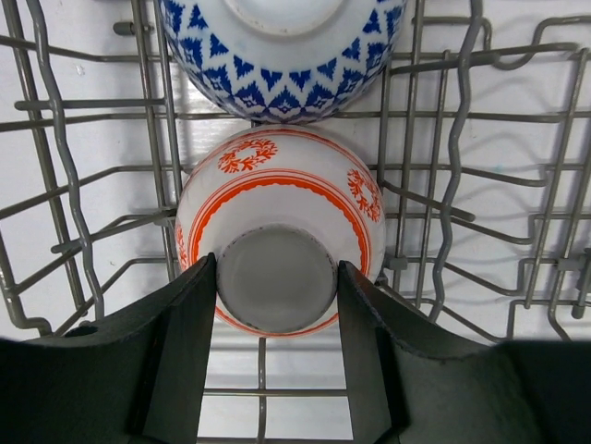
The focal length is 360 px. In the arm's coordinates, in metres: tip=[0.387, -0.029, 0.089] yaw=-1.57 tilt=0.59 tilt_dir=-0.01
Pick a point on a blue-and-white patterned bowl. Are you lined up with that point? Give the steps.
Blue-and-white patterned bowl: at (278, 60)
Spot straight below the gripper: (279, 267)
Gap right in the image ≈ -0.001 m
Gap up in the image ≈ 0.080 m
Image right, in the arm's axes = (cos(yaw), sin(yaw)) = (cos(-1.57), sin(-1.57)) = (0.001, -1.000)
Image up, in the arm's axes = (-sin(yaw), cos(yaw)) = (1.000, 0.001)
Move = gap right × image right + gap up × image up = -0.001 × (0.001, -1.000) + 0.080 × (1.000, 0.001) = (0.080, 0.001) m
New position = tip + move = (0.387, -0.029) + (0.080, 0.001) = (0.467, -0.028) m
Distance to move = √(0.080² + 0.001²) = 0.080 m
Lined up (within 0.02 m)? 0.080 ≥ 0.02, so no
